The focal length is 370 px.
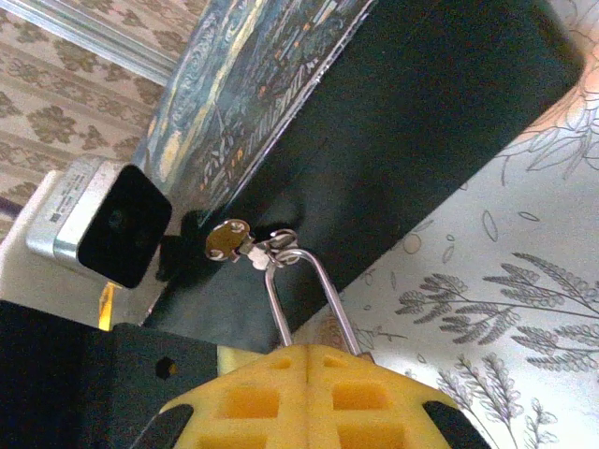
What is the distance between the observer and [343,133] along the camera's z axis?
11.4cm

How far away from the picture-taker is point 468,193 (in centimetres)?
14.9

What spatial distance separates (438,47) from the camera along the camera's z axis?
0.10 m

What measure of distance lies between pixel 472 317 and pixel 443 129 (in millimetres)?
69

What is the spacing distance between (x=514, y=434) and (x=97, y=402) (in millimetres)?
124

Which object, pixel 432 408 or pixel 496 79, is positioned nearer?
pixel 432 408

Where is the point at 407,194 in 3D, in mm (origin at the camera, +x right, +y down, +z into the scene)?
(42, -12, 144)

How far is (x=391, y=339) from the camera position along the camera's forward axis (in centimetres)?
15.9

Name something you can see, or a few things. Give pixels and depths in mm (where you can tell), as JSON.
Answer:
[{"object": "padlock", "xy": [277, 313]}, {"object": "brass-coloured disc", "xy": [225, 238], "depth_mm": 132}, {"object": "clasp", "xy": [271, 248], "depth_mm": 139}]

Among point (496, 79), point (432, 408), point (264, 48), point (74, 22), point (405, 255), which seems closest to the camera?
point (432, 408)

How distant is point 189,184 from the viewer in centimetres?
16.2

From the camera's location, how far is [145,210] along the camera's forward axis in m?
0.15

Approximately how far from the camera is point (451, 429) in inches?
2.19

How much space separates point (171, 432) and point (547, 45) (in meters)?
0.14

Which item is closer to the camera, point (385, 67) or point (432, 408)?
point (432, 408)

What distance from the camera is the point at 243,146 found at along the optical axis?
0.13 metres

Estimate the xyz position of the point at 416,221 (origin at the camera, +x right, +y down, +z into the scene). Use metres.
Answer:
(0.051, -0.001, 0.161)

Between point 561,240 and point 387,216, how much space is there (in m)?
0.06
